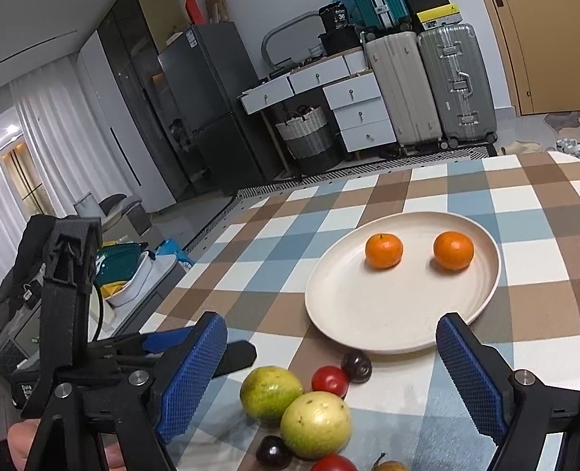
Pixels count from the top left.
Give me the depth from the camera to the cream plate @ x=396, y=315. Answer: 267 millimeters
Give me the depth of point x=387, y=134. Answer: 1971 millimeters
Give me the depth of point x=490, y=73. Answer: 1760 millimeters
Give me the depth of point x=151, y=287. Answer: 852 millimeters
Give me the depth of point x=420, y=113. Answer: 1818 millimeters
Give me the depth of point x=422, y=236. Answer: 340 millimeters
